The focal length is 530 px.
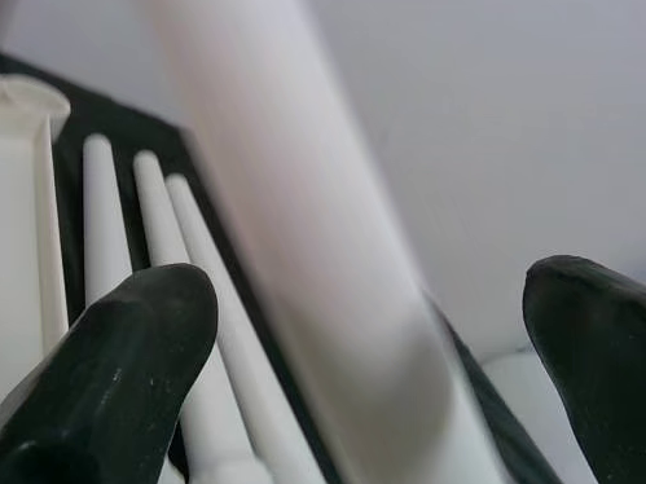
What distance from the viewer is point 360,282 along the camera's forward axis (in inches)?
3.71

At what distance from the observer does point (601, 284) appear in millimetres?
78

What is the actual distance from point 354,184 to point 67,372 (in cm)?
5.7

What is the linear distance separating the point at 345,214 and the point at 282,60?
0.029 m

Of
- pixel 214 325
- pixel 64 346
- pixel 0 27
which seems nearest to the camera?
pixel 64 346

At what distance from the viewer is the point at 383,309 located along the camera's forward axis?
0.095 meters

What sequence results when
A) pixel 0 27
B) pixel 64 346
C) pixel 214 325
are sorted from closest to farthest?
pixel 64 346 → pixel 214 325 → pixel 0 27

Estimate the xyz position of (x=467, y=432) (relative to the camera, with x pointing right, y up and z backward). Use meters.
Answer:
(0.027, -0.035, -0.098)

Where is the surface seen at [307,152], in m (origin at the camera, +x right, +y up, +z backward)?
(-0.003, 0.016, -0.095)

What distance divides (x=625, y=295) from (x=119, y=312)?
69mm

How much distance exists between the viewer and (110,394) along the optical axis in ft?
0.199

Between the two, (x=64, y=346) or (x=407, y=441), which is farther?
(x=407, y=441)

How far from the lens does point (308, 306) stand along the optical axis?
9.3cm

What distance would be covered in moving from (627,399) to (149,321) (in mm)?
64

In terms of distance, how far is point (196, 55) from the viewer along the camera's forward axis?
3.80 inches

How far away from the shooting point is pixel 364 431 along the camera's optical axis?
0.095 m

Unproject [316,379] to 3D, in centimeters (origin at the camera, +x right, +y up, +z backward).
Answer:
(-0.1, -2.4, -9.5)

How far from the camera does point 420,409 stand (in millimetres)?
94

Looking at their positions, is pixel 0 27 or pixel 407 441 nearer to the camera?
pixel 407 441

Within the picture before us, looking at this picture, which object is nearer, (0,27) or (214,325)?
(214,325)

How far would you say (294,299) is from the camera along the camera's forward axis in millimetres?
94
